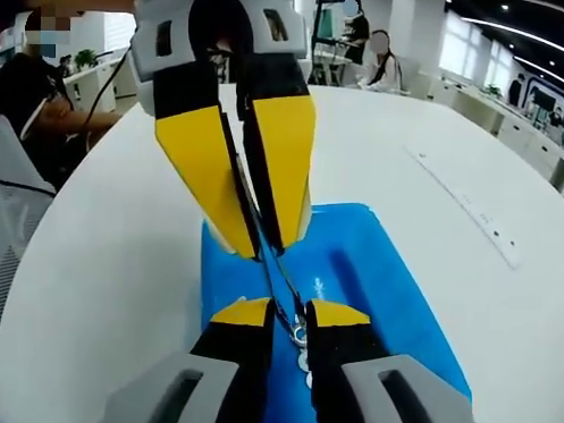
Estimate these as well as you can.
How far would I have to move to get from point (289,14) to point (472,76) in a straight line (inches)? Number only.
248.2
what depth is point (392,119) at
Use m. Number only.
0.515
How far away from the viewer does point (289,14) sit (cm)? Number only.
8.1
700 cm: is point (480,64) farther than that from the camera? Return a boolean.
false
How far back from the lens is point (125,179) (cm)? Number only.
26.6
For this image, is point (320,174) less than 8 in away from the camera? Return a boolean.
false
